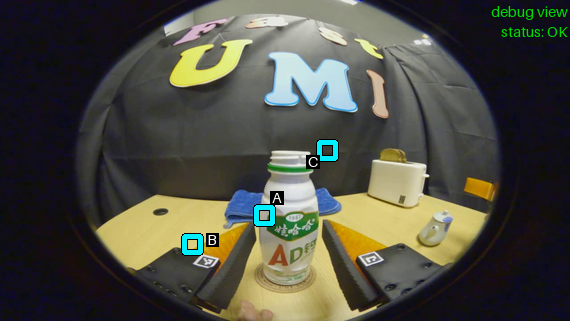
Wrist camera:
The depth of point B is 20.2 centimeters.
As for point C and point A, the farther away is point C.
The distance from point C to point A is 47.0 centimeters.
